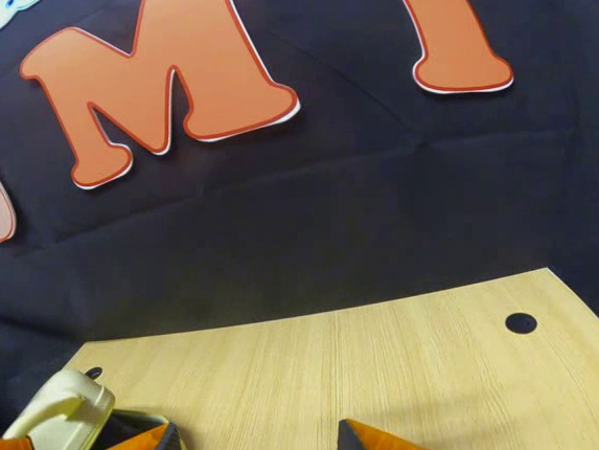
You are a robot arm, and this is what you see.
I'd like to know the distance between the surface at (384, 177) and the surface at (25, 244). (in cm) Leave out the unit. 66.2
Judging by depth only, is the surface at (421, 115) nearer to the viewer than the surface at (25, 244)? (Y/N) Y.
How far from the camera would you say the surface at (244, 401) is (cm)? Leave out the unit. 43.0
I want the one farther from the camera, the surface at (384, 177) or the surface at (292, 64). surface at (384, 177)
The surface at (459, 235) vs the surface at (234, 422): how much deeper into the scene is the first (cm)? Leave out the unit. 10.3
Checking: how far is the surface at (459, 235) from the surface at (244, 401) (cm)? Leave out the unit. 43.9
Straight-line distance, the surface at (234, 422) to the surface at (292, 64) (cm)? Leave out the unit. 54.3
